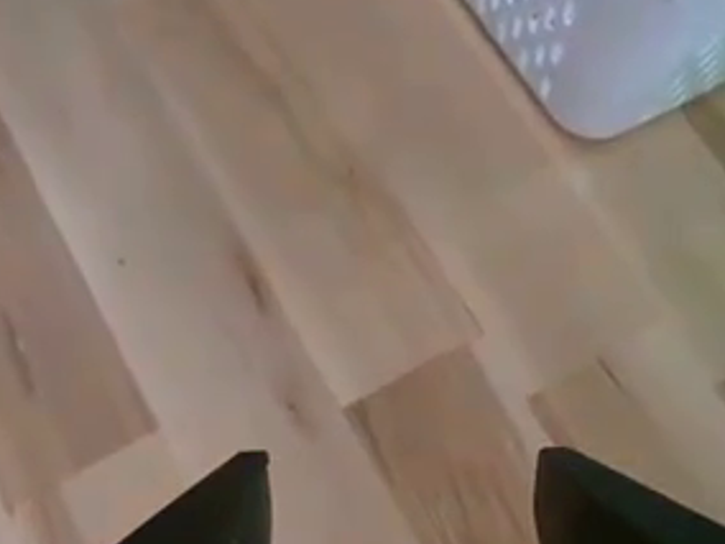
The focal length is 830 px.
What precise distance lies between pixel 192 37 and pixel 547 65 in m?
0.106

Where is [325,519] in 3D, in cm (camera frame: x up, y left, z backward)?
(-6.3, 0.9, -20.6)

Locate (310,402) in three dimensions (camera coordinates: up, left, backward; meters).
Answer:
(-0.034, 0.014, -0.217)

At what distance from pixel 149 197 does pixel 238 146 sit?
30mm

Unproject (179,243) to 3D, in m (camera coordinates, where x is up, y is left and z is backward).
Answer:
(0.008, 0.051, -0.232)

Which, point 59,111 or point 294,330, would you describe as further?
point 59,111

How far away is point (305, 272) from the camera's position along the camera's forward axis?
0.757ft

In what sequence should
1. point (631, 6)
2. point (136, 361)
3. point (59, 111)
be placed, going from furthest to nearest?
point (59, 111) > point (136, 361) > point (631, 6)

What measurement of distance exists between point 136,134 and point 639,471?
0.553 feet

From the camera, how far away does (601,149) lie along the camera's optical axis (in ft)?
0.816

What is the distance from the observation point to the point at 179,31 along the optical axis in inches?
10.17

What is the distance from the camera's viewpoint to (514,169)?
24.5 cm

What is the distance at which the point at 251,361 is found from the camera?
22.0cm

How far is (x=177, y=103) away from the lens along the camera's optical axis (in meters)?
0.249

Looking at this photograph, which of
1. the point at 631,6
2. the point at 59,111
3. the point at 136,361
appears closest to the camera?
the point at 631,6

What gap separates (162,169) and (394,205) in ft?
0.222

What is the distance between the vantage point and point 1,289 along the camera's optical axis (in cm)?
22.5

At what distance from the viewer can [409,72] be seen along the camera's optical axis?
0.840 feet

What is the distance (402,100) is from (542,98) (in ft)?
0.134

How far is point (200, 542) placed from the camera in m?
0.075

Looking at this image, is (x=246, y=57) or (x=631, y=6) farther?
(x=246, y=57)

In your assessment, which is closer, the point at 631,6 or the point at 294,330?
the point at 631,6

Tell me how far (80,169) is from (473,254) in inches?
4.53
